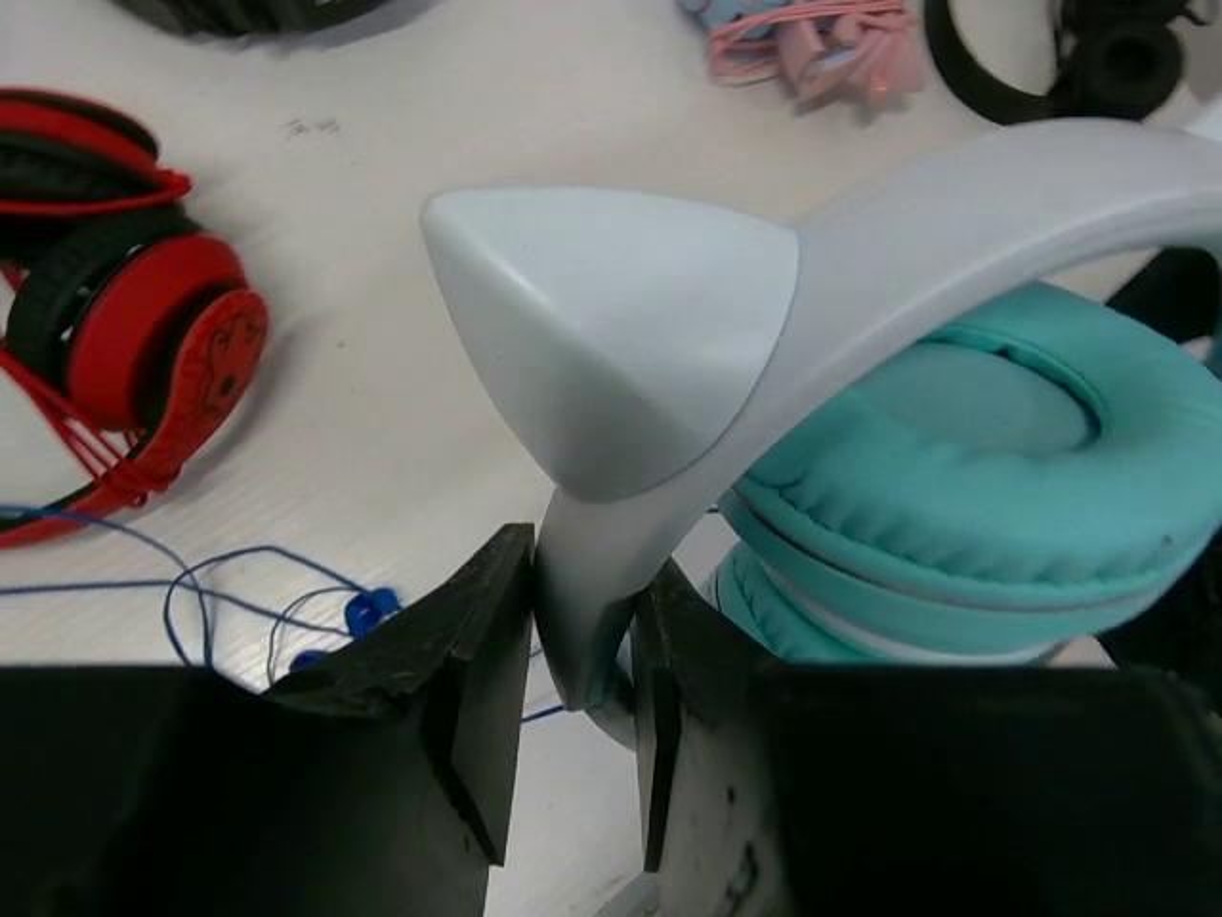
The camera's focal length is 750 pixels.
Q: Trimming the picture from its right side, which would disappear sooner: the white pointed ear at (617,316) or the red-and-black headphones?
A: the white pointed ear
Q: Pulled directly away from the camera, would the red-and-black headphones lead the way ahead of the white pointed ear?
A: yes
Q: Tracing a straight line with your finger from the white pointed ear toward the red-and-black headphones, do you move left or right?
A: left
Q: Consider two claims. First: the red-and-black headphones is farther from the lens than the white pointed ear. Second: the white pointed ear is farther from the lens than the red-and-black headphones. Which one is wrong, the second claim or the first claim?
A: the second claim
